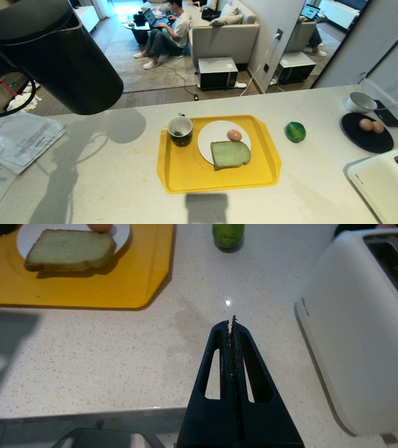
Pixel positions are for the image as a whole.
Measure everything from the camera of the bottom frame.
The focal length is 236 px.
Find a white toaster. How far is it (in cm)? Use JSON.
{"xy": [369, 329], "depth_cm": 25.2}
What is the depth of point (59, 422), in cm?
31.8
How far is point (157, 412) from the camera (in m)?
0.33
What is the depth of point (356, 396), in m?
0.28
